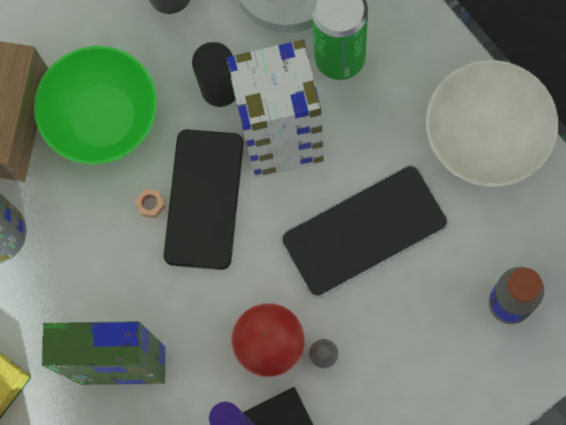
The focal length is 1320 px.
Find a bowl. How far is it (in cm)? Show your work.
Position in the image: (492, 123)
Edges: (426, 123), (557, 123)
Apparent size = 557 - 426 = 131 px
True size ≈ 12.9 cm
Distance from the camera = focal length × true size / apparent size = 1320 × 12.9 / 131 = 130.0 cm
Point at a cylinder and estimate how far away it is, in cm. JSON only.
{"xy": [214, 73], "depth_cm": 128.5}
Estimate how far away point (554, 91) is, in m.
2.028
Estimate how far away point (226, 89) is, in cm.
131.8
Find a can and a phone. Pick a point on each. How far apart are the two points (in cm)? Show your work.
Can: pixel (340, 36), depth ≈ 123.6 cm
Phone: pixel (203, 199), depth ≈ 133.3 cm
Offset across the image ≈ 20.2 cm
Depth offset = 133.3 - 123.6 = 9.7 cm
Distance = √(offset across the image² + depth offset²) = √(20.2² + 9.7²) = 22.4 cm
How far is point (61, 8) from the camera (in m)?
1.395
